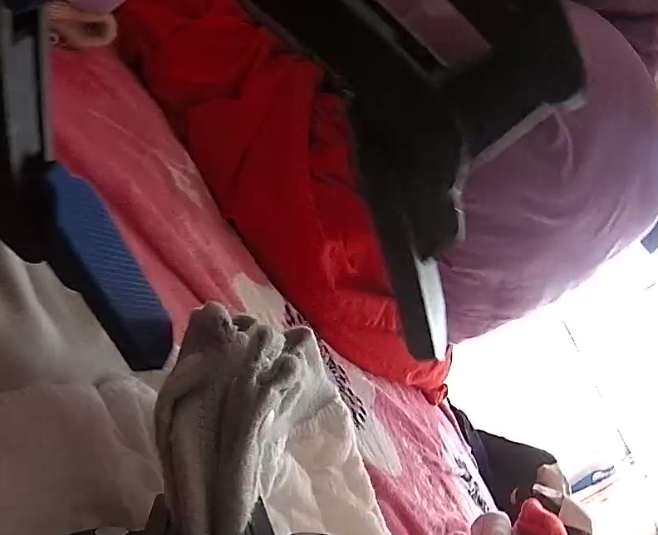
3D distance between point column 501, row 194 and point column 24, row 108	476mm
farther from viewpoint point column 236, row 514 vs the purple duvet at column 565, row 134	the purple duvet at column 565, row 134
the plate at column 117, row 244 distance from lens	can't see any plate
